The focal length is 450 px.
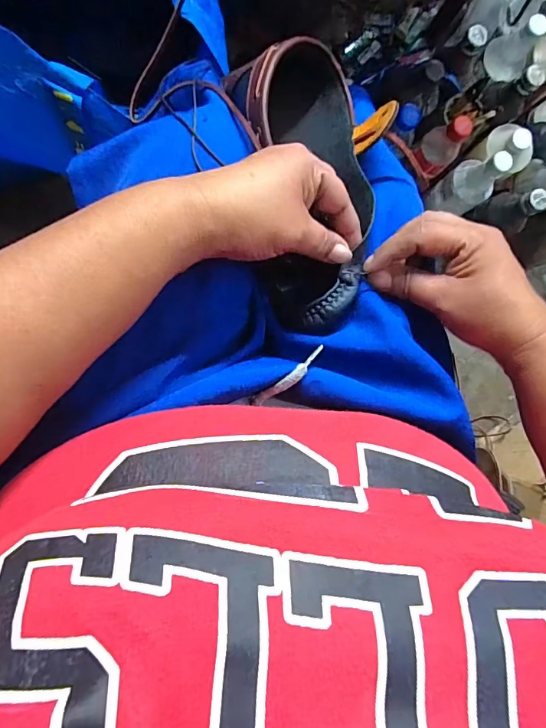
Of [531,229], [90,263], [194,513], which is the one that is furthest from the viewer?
[531,229]

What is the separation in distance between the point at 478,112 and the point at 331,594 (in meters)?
0.761

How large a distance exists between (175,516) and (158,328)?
0.176 meters

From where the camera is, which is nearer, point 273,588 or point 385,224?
point 273,588

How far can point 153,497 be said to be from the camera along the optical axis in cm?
15.7

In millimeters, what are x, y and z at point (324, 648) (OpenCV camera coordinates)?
(15, 81, 127)

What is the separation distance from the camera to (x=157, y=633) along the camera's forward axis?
0.119 metres

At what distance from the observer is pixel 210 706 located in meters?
0.113

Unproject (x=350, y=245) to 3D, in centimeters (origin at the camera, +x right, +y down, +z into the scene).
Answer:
(5.3, -8.2, 31.1)

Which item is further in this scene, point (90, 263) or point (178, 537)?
point (90, 263)

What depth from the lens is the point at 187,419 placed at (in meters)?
0.233

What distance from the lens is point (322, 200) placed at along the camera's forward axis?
11.19 inches

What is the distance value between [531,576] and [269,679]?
9.5 centimetres

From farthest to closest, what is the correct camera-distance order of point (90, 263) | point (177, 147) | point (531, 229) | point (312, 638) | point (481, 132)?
point (531, 229) > point (481, 132) > point (177, 147) > point (90, 263) > point (312, 638)

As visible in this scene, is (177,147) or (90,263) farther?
(177,147)

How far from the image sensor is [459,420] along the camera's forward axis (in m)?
0.313

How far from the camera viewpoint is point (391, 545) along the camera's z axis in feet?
0.495

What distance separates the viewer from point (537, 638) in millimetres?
139

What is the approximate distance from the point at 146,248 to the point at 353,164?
179 mm

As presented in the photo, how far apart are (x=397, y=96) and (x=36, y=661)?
78.1 cm

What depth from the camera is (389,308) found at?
0.321 m

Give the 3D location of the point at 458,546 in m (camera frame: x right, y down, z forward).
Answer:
(0.064, 0.063, 0.156)
